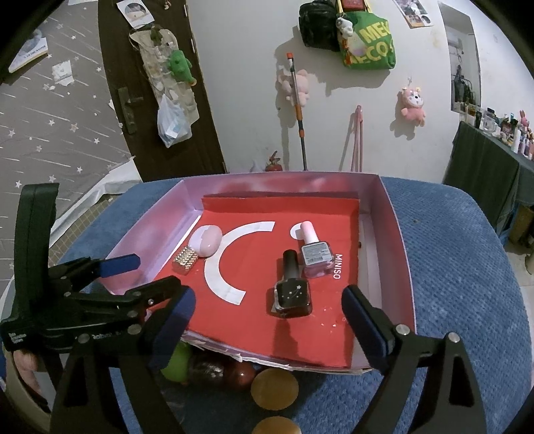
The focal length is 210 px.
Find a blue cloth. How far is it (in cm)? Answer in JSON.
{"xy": [440, 219], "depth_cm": 24.4}
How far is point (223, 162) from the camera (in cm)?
162.9
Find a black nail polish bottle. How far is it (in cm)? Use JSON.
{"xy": [292, 291], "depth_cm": 18.7}
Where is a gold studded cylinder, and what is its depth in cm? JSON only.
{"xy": [186, 258], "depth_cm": 24.8}
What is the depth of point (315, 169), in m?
1.445
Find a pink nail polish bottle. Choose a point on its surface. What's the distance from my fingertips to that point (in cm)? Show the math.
Where the fingertips would meet: pixel (269, 288), depth ~ 12.9 cm
Pink nail polish bottle: pixel (317, 256), depth ~ 21.3 cm
Forward = object depth - fingertip depth = 21.3 - 12.9 = 8.4 cm
Right of the fingertips ~ 5.3 cm
Down from the fingertips ~ -1.0 cm
Distance = sqrt(forward**2 + right**2 + down**2) = sqrt(8.4**2 + 5.3**2 + (-1.0)**2) = 10.0 cm
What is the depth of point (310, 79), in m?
1.005
